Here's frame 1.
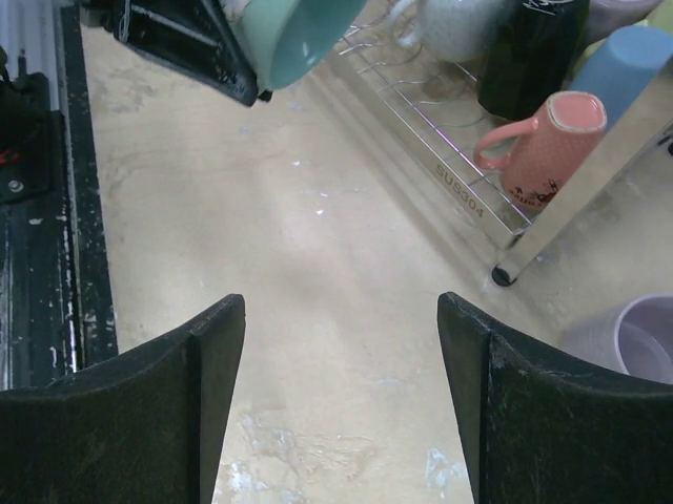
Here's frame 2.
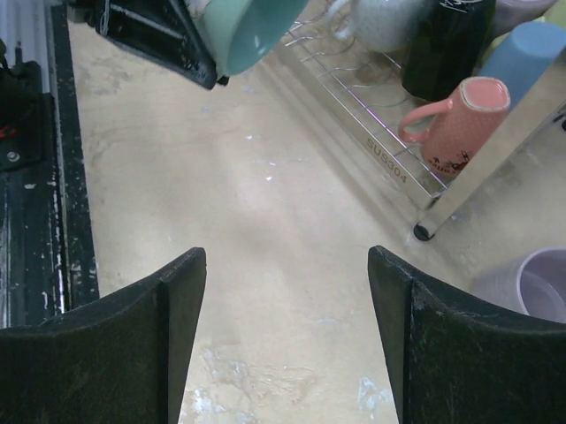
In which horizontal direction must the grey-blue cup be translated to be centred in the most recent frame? Left.
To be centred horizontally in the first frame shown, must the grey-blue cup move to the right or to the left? Left.
